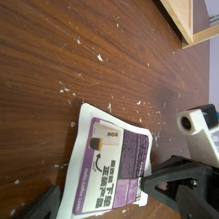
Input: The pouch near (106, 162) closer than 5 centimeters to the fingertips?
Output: yes
